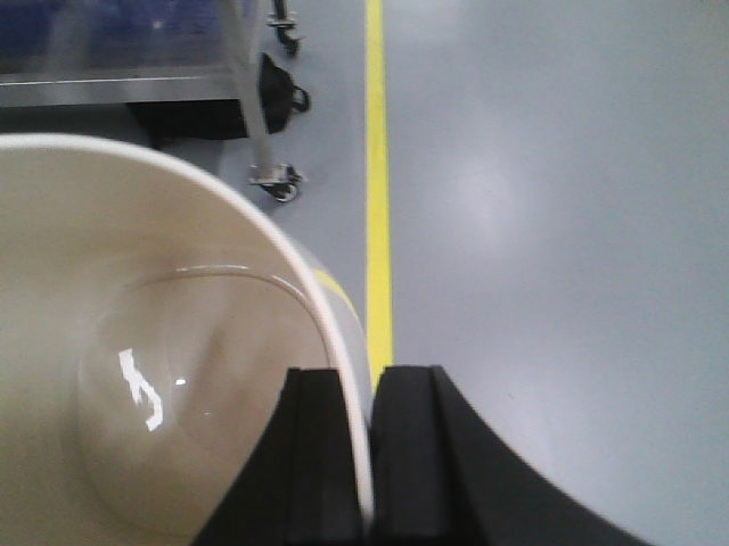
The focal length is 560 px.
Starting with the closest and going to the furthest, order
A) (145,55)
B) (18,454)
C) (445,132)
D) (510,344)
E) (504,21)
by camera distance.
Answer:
(18,454), (510,344), (145,55), (445,132), (504,21)

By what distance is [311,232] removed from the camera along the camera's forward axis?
1.45 metres

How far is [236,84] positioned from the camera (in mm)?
1270

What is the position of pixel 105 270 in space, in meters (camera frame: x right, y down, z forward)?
(-0.085, 0.005, 0.187)

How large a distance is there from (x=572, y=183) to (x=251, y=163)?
2.955ft

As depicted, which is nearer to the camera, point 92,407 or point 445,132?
point 92,407

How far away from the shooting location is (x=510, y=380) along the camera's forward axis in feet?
3.76

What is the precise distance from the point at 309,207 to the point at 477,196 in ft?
1.49

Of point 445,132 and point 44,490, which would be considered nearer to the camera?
point 44,490

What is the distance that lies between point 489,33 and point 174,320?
2.13 metres

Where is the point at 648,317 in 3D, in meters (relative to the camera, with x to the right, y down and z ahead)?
(0.615, 0.138, 1.223)

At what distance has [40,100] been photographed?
1.31 metres

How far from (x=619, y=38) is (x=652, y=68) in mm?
218

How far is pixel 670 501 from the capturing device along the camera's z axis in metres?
0.99

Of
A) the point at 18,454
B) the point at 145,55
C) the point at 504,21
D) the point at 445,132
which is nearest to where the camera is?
the point at 18,454

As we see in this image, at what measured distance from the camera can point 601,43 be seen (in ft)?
6.56

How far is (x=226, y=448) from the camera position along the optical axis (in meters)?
0.20

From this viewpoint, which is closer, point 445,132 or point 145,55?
point 145,55

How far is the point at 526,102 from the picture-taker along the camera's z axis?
1.79 m

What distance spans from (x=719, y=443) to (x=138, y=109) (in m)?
1.60

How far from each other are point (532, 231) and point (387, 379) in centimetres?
137.2

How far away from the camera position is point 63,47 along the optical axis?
1417mm

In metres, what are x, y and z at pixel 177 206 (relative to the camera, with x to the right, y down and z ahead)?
(-0.050, -0.013, 0.151)
